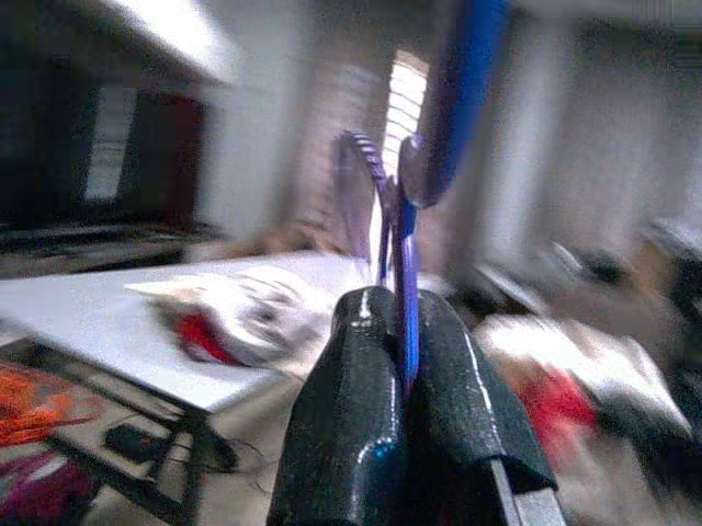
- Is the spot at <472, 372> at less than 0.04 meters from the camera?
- No
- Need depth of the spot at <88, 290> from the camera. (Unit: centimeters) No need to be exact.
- 100 centimeters
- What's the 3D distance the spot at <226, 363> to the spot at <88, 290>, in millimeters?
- 459 millimeters
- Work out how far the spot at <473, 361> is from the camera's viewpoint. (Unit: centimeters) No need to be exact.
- 7 centimeters
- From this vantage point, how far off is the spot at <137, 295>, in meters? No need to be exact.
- 1.03 meters
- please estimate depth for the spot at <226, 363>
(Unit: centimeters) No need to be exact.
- 76 centimeters
